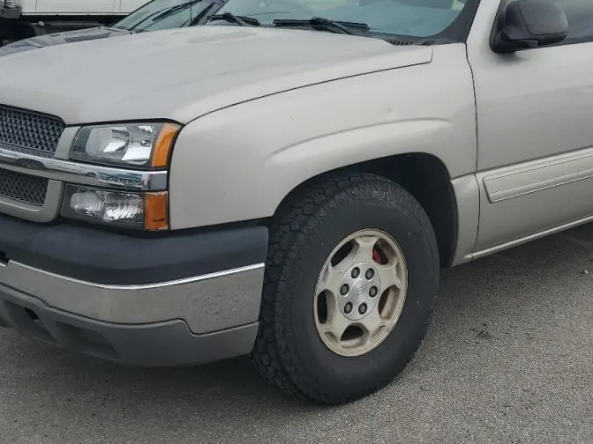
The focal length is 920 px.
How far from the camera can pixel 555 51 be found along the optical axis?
3.89m

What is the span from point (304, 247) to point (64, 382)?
123 centimetres

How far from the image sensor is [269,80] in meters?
3.05

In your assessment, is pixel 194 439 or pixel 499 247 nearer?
pixel 194 439

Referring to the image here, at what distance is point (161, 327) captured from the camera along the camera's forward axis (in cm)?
289

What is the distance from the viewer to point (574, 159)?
3.99 metres

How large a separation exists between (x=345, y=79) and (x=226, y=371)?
1292 mm

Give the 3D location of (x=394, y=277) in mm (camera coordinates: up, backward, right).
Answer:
(-205, -3437, 367)

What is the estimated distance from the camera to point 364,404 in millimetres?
3427

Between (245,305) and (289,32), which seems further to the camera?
(289,32)

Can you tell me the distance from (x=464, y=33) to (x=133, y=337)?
1.74m

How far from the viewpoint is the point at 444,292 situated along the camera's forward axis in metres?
4.57

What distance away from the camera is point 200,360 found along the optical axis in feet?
9.93

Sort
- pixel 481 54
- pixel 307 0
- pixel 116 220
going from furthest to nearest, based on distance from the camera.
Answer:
pixel 307 0 → pixel 481 54 → pixel 116 220

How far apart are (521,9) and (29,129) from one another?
1879 millimetres

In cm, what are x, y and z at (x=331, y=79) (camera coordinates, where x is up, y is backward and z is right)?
(49, -316, 12)

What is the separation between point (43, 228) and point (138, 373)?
948 mm

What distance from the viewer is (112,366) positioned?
151 inches

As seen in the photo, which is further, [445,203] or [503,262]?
[503,262]

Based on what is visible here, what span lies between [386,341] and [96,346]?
1.06m

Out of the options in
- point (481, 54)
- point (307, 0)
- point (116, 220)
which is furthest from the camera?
point (307, 0)

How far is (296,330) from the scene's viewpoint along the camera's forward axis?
10.2 ft

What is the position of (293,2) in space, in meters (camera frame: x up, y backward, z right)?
(1.04, -4.32, -0.01)
